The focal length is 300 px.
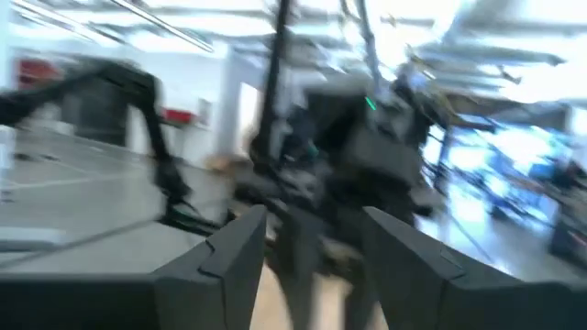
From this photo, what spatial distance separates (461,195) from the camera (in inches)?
198.77

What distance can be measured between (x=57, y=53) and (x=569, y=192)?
26.652ft

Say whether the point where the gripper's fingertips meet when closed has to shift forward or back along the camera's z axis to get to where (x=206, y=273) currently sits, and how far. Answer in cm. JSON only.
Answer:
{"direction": "back", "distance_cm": 5.1}

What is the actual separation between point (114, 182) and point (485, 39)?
16.822 feet

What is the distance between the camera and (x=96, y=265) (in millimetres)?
2011

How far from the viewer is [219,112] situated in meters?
5.65

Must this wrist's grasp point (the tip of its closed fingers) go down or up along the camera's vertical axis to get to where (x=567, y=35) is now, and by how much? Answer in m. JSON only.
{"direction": "up", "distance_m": 1.546}

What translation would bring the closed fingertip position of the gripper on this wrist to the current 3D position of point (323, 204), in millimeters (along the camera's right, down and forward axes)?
(15, 11, 121)

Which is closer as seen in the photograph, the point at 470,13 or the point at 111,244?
the point at 111,244

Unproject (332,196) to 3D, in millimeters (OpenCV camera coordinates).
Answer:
(32, 23, 232)

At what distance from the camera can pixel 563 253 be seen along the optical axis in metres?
3.96

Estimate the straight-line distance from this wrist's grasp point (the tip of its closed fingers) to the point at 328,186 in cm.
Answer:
13.3

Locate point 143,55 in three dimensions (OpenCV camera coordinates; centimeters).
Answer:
(-265.3, -201.2, 532.2)

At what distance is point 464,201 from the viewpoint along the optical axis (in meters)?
5.05

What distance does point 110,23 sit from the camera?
5063 millimetres

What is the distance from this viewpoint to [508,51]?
3744mm

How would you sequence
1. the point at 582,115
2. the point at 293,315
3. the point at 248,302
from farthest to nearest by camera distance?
the point at 582,115, the point at 293,315, the point at 248,302

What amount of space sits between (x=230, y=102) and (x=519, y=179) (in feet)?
16.84

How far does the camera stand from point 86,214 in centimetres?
279.2

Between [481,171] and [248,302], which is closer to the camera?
[248,302]

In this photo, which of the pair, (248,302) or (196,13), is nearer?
(248,302)

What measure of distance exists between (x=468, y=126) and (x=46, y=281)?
18.859ft

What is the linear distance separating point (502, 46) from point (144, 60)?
558.8cm

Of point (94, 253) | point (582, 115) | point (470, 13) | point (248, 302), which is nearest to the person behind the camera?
point (248, 302)

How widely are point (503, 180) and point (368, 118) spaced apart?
572.3cm

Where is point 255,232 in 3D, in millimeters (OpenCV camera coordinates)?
(-10, 18, 83)

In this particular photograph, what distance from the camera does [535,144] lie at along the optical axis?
4.65 metres
